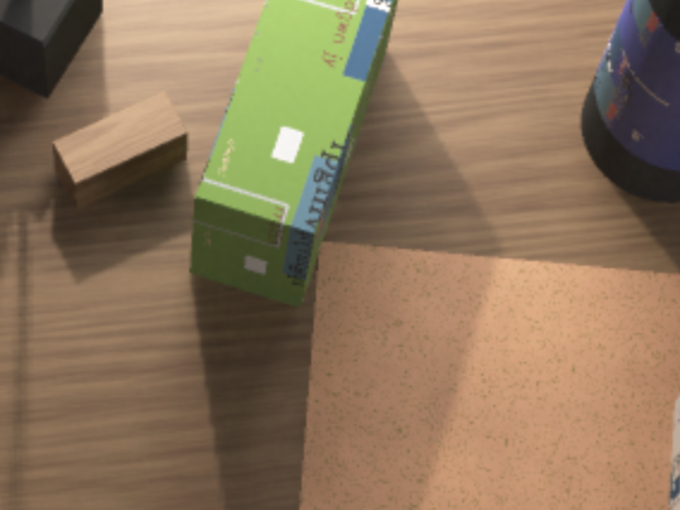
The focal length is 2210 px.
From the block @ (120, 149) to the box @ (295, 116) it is 10.6 centimeters.
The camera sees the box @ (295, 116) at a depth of 107.2 centimeters.
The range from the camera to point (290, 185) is 105.8 centimeters.
